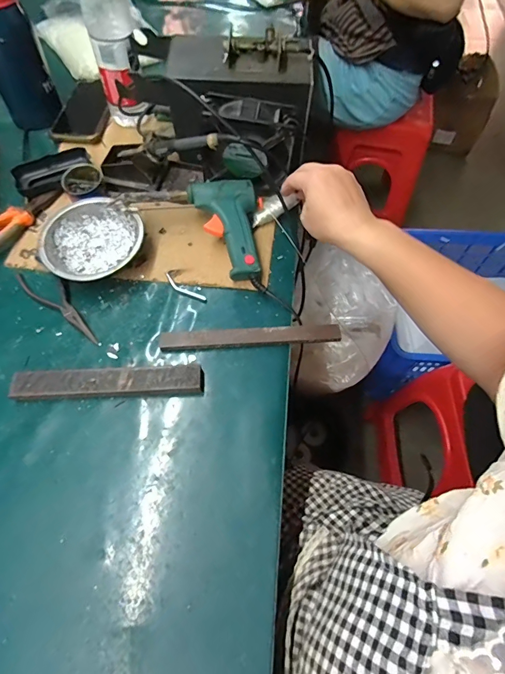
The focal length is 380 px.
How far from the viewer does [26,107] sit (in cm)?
59.4

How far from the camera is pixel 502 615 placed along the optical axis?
170 millimetres

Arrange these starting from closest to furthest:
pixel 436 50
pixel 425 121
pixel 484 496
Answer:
pixel 484 496
pixel 436 50
pixel 425 121

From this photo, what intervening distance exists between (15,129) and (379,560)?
2.545ft

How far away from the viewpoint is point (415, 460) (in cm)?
109.8

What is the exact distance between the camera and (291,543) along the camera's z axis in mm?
428

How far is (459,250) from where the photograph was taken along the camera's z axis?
1.135 meters

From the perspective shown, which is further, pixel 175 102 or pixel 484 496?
pixel 175 102

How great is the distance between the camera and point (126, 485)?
388 mm

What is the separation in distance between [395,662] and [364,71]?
3.730 feet

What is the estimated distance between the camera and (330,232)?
42.3 centimetres

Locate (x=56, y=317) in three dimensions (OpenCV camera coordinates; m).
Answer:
(-0.247, -0.025, 0.477)

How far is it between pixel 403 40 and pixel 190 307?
0.857 m

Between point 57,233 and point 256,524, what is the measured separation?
16.92 inches

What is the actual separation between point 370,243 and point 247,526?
31.5 centimetres

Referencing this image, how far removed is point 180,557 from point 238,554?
0.055 metres

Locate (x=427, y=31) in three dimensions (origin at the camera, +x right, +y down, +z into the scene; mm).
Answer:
(383, -670, 832)

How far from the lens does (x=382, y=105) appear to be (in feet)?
3.291

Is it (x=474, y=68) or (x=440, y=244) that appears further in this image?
(x=474, y=68)

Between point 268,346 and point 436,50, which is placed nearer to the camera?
point 268,346

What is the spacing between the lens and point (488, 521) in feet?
0.667

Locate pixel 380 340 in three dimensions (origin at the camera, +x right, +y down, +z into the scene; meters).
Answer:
(0.225, 0.007, 0.670)

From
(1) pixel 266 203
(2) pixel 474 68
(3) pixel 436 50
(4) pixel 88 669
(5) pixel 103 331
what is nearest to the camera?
(4) pixel 88 669
